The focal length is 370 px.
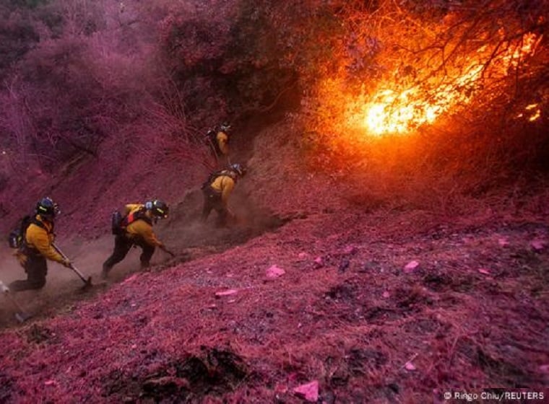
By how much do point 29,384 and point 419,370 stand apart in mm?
3603

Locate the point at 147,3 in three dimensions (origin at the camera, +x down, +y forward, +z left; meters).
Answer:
(-9.55, 17.62, 6.14)

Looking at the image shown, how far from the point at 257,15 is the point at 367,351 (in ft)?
33.6

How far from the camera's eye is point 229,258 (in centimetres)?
647

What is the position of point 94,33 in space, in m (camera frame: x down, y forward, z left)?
(-8.33, 18.08, 8.87)

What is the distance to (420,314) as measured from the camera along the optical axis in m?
3.53

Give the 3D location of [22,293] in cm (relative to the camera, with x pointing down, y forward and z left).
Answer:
(185, 743, 512)

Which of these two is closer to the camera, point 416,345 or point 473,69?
point 416,345

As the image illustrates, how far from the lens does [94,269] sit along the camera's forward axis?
9.52 metres

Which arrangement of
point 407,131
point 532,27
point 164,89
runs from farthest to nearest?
point 164,89
point 407,131
point 532,27

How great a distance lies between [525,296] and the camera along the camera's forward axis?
3521 mm

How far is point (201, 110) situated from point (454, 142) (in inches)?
368

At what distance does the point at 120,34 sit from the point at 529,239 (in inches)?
799

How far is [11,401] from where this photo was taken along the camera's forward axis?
11.2ft

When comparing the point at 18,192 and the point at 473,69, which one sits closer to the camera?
the point at 473,69

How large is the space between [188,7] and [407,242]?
37.2 ft

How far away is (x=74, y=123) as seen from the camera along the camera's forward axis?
15797 mm

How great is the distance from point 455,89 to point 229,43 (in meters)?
7.95

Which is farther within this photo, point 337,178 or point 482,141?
point 337,178

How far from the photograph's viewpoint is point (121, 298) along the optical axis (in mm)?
5691

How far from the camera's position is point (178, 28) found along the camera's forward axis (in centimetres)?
1256

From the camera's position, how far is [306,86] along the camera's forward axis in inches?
407

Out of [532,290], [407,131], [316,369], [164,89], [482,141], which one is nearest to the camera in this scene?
[316,369]
